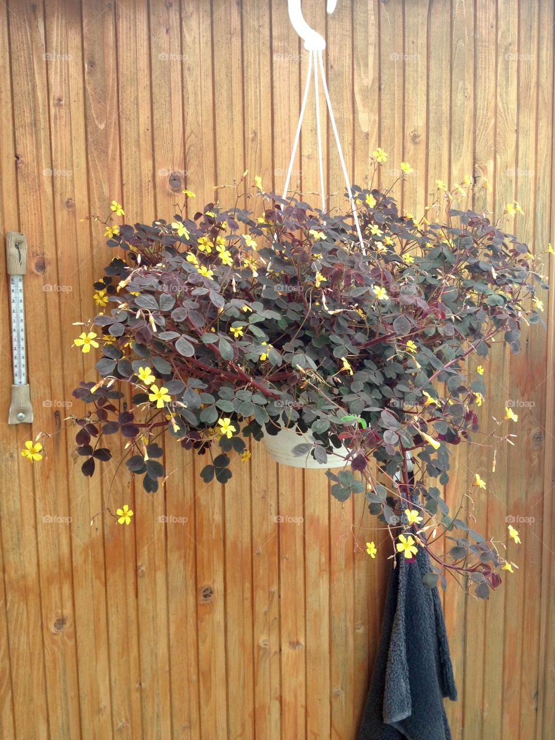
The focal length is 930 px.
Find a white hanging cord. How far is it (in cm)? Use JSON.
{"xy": [341, 153], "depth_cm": 106.0}
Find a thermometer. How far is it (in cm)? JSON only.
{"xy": [18, 328], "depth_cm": 114.9}
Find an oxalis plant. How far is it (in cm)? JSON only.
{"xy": [317, 351], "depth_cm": 95.2}
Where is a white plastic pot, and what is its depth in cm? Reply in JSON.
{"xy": [306, 461], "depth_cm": 95.2}
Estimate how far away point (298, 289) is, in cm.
95.4
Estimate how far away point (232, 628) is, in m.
1.213
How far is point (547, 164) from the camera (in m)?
1.206
